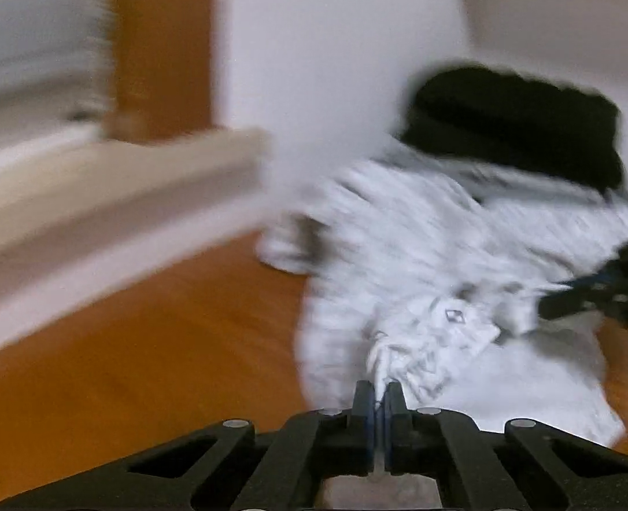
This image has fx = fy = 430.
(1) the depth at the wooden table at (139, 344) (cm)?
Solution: Approximately 29.4 cm.
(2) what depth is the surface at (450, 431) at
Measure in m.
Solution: 0.089 m, roughly.
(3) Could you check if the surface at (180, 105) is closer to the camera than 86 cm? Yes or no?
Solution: yes
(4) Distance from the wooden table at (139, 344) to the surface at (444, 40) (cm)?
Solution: Approximately 64.9 cm.
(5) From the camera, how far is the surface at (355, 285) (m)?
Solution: Close to 0.300 m.
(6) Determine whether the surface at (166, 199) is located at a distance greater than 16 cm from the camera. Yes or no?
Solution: yes
